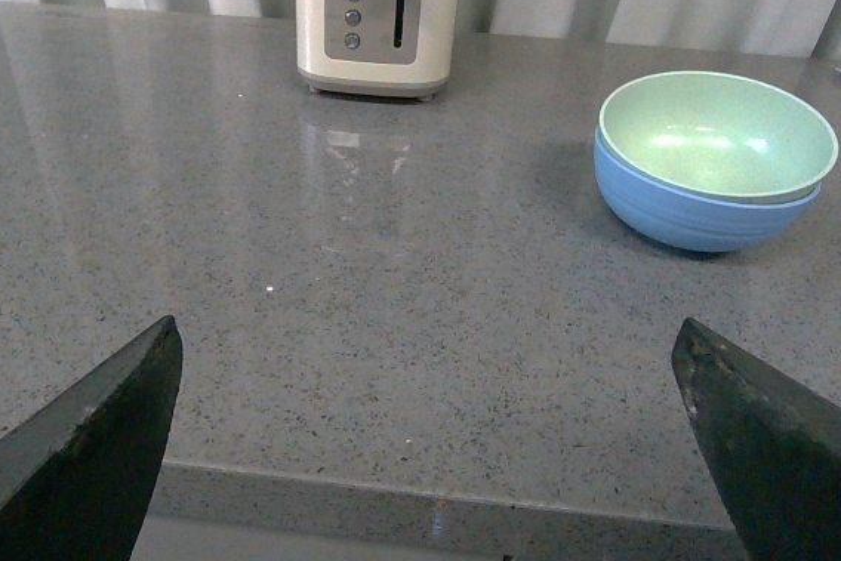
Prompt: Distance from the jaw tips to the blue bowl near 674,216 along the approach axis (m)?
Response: 0.230 m

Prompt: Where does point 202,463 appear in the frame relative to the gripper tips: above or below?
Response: below

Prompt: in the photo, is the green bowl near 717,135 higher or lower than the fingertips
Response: higher

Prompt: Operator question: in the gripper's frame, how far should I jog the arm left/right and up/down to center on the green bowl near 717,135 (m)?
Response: 0.248 m right, 0.095 m down

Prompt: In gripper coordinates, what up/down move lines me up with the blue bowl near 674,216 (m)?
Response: 0.110 m down

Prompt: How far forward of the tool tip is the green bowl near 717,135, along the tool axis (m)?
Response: 0.322 m

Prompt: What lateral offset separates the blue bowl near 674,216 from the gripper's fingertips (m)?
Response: 0.178 m right

